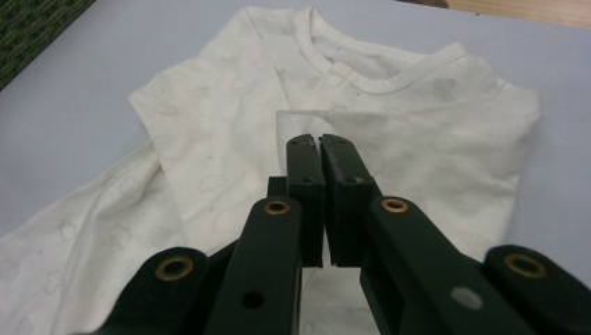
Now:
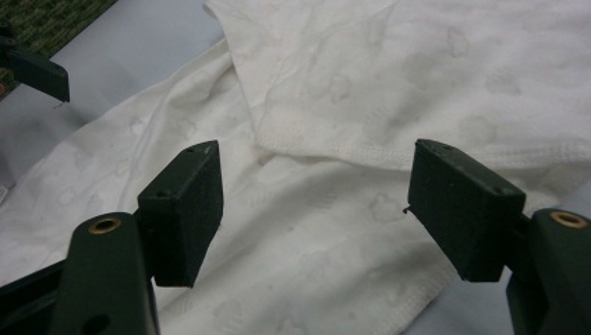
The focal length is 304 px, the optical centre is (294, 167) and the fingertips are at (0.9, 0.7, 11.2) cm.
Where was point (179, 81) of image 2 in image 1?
[108, 187]
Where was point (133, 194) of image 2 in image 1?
[66, 323]
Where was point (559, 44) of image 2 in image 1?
[458, 170]
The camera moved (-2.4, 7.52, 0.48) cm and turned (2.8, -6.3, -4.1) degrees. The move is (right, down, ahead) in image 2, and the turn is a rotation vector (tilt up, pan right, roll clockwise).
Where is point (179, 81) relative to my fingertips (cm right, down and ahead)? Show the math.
Match in image 1: (108, 187)
Lens distortion: small
With the camera's turn undone = (108, 187) rotated by (-2.8, 6.3, 4.1) degrees = (149, 189)
Shift in y = 189 - 81 = 108 px
Pixels from centre = 189 - 167 = 22 px
Depth = (focal length · move down - pixels from centre · move ahead) / shift = (304 · 7.52 - 22 · 0.48) / 108 = (2286.08 - 10.56) / 108 = 2275.52 / 108 = 21.1 cm
Right of the camera = (x - centre x) · depth / focal length = (179 - 294) · 21.1 / 304 = -8.0 cm
Down from the camera = (y - centre y) · depth / focal length = (81 - 167) · 21.1 / 304 = -6.0 cm
From the fingertips = (right, down, depth) - fingertips = (-8.0, -6.0, 21.1) - (0.9, 0.7, 11.2) = (-8.9, -6.7, 9.9) cm
Would the fingertips close on that exact spot? no
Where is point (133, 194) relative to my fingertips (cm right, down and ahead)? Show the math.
Match in image 1: (66, 323)
Lens distortion: small
With the camera's turn undone = (66, 323) rotated by (-2.8, 6.3, 4.1) degrees = (100, 315)
Shift in y = 315 - 194 = 121 px
Pixels from centre = 315 - 167 = 148 px
Depth = (focal length · move down - pixels from centre · move ahead) / shift = (304 · 7.52 - 148 · 0.48) / 121 = (2286.08 - 71.04) / 121 = 2215.04 / 121 = 18.3 cm
Right of the camera = (x - centre x) · depth / focal length = (133 - 294) · 18.3 / 304 = -9.7 cm
Down from the camera = (y - centre y) · depth / focal length = (194 - 167) · 18.3 / 304 = 1.6 cm
From the fingertips = (right, down, depth) - fingertips = (-9.7, 1.6, 18.3) - (0.9, 0.7, 11.2) = (-10.6, 0.9, 7.1) cm
Would the fingertips close on that exact spot? no
